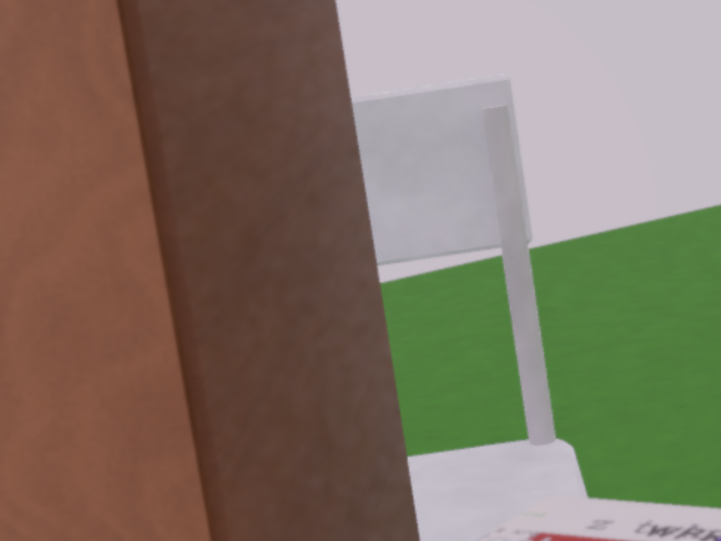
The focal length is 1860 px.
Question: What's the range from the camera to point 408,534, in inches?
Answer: 27.9

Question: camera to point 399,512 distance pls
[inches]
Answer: 27.3

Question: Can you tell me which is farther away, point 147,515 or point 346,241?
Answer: point 346,241

